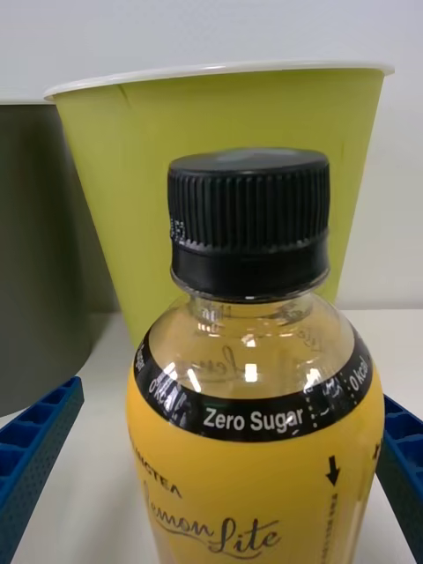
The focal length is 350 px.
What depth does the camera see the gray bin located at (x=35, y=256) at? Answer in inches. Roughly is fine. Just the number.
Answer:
10
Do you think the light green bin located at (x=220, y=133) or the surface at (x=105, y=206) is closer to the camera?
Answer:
light green bin located at (x=220, y=133)
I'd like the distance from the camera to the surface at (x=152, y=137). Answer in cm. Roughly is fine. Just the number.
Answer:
15
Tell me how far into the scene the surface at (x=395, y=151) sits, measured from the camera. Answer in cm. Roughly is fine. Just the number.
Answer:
31
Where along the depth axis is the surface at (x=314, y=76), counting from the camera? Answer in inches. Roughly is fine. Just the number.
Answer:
5
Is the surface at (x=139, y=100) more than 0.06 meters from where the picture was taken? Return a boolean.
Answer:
true
